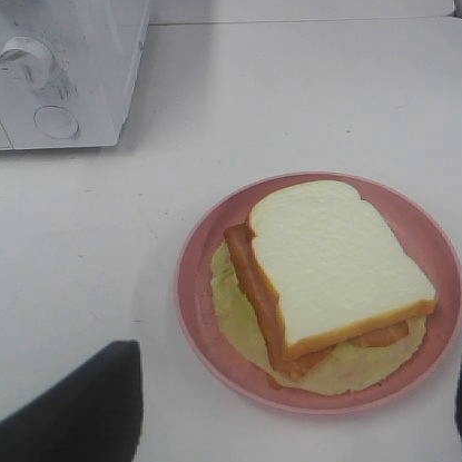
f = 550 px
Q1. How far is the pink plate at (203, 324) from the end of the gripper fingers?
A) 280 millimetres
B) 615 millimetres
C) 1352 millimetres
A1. A)

